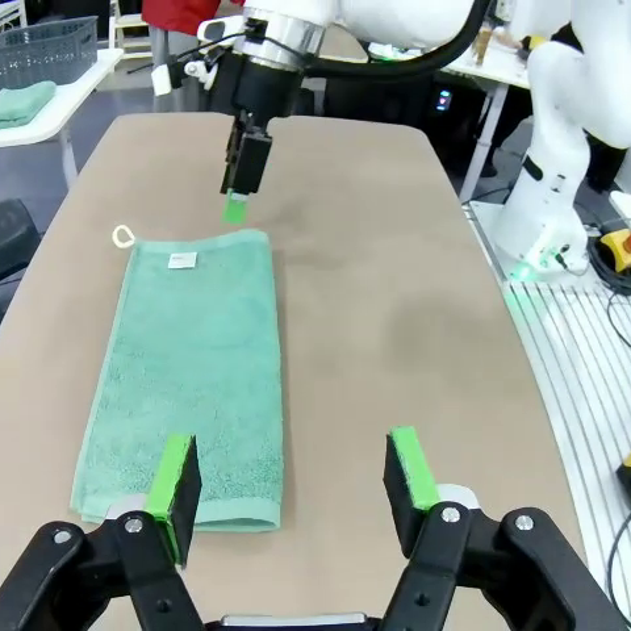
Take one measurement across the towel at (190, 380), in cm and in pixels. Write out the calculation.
Actual size ≈ 17.5 cm
Opposite edges: (100, 380), (280, 380)
Apparent size = 280 - 100 = 180 px
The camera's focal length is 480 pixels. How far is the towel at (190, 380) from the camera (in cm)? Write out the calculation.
Distance from the camera = focal length × actual size / apparent size = 480 × 17.5 / 180 = 46.7 cm
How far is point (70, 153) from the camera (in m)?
1.133
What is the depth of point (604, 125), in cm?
56.2
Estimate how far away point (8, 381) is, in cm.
42.6
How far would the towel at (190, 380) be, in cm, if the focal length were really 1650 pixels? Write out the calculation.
Distance from the camera = focal length × actual size / apparent size = 1650 × 17.5 / 180 = 160.4 cm
